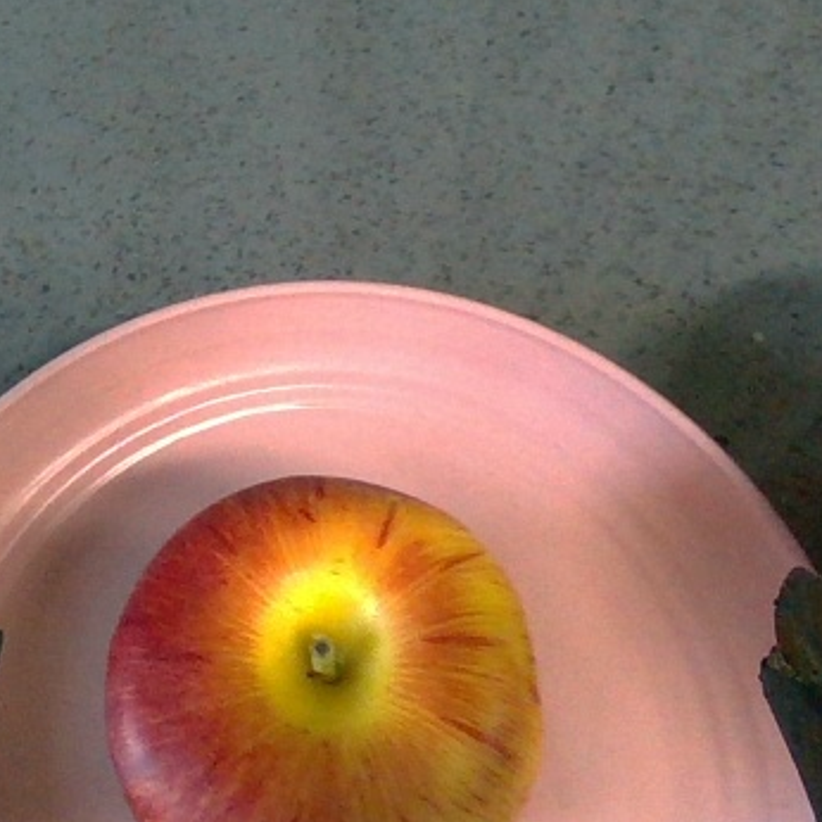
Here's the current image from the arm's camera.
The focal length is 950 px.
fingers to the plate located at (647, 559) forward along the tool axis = 3 in
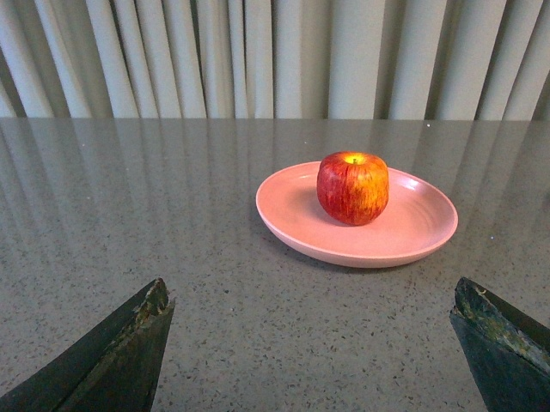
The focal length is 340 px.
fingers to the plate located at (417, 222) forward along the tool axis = 8 in
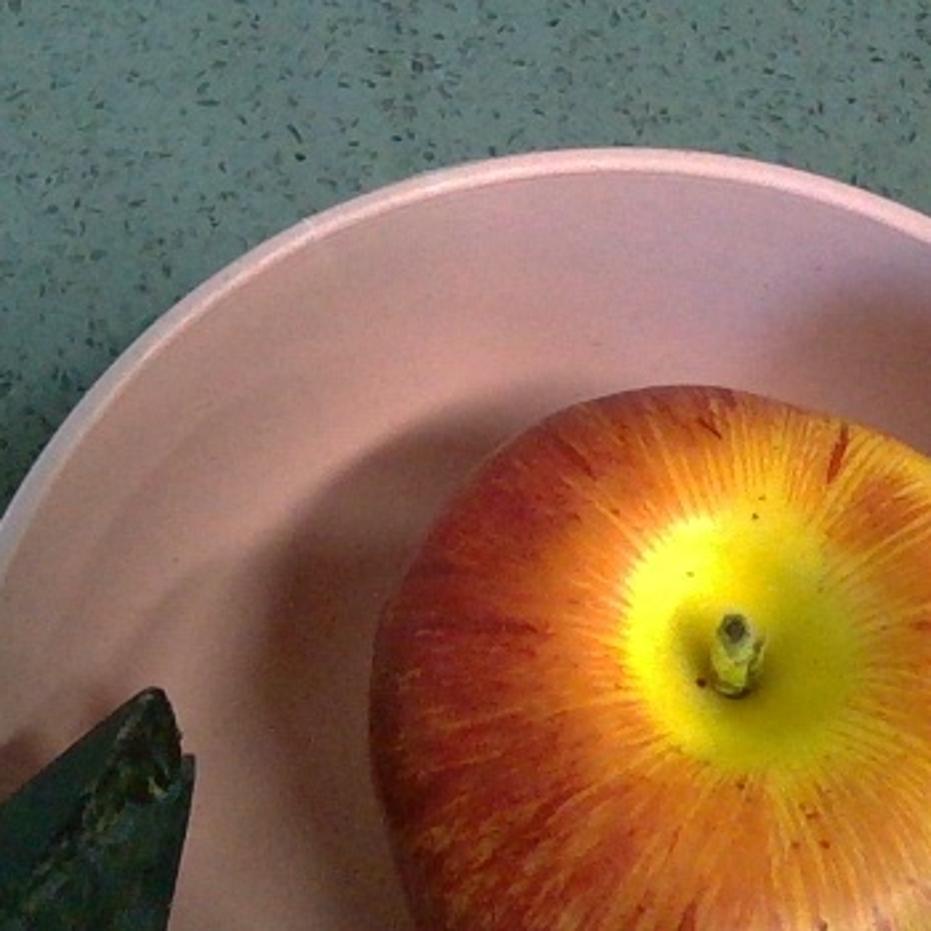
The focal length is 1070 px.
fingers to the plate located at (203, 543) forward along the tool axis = 1 in
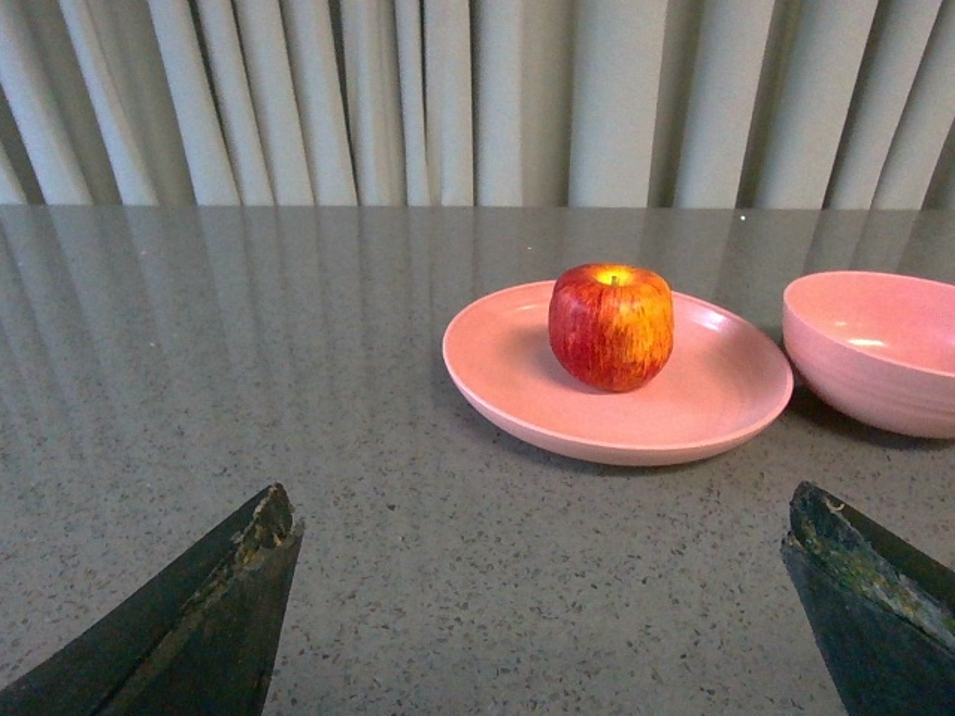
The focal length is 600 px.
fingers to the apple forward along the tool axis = 8 in
